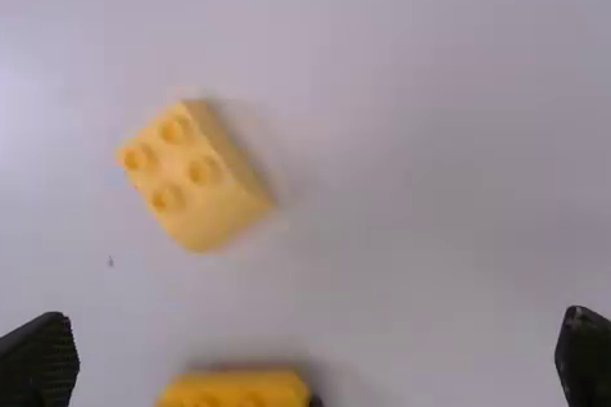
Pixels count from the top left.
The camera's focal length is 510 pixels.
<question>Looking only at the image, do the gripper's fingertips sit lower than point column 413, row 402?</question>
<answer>No.</answer>
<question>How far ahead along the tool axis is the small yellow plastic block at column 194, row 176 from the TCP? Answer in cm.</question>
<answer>6.9 centimetres.</answer>
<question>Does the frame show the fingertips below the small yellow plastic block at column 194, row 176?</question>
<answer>Yes.</answer>
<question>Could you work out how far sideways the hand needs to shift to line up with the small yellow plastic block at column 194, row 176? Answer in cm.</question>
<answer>Roughly 3.8 centimetres to the left for the small yellow plastic block at column 194, row 176.</answer>
